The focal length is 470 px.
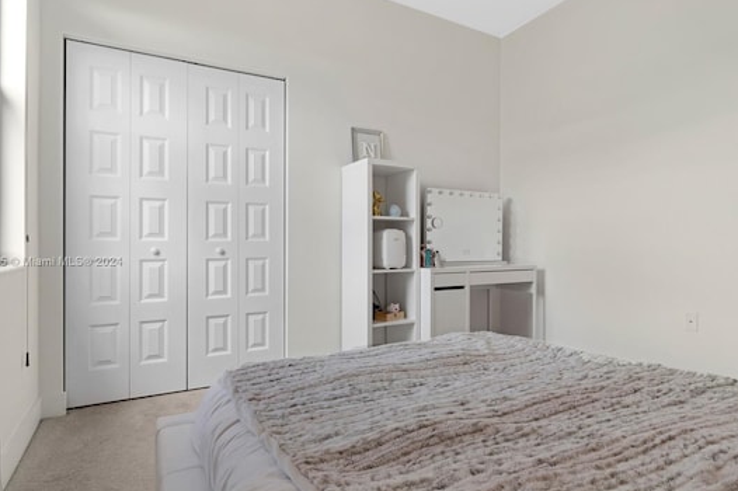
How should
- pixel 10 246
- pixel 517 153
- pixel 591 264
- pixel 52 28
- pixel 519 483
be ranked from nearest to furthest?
pixel 519 483 < pixel 10 246 < pixel 52 28 < pixel 591 264 < pixel 517 153

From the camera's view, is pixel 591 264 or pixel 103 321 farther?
pixel 591 264

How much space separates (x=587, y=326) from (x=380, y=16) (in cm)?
277

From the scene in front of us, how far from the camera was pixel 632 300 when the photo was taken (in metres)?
3.03

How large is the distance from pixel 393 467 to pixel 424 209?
9.84ft

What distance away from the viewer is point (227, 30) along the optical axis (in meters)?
3.09

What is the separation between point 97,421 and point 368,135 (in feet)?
8.04

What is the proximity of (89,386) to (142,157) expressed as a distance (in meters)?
1.34

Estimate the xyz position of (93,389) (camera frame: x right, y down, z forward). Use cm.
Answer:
(-155, 81, 270)

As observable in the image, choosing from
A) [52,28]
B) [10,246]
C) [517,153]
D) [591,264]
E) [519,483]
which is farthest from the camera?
[517,153]

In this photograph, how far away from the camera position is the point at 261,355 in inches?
124

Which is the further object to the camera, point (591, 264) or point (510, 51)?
point (510, 51)

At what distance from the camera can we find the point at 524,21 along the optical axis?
3.90m

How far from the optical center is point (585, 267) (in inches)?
132

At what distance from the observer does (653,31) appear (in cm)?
297

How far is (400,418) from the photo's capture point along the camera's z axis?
1.00 m

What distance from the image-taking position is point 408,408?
3.48 feet

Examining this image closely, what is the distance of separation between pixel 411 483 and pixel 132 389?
101 inches

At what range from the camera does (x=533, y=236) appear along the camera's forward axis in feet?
12.5

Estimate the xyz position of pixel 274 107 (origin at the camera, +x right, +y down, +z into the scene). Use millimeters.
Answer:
(-631, -927, 3239)

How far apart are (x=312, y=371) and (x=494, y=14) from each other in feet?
11.4

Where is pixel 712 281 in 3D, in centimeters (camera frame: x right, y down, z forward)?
(198, 21, 261)

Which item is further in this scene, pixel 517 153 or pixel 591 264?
pixel 517 153
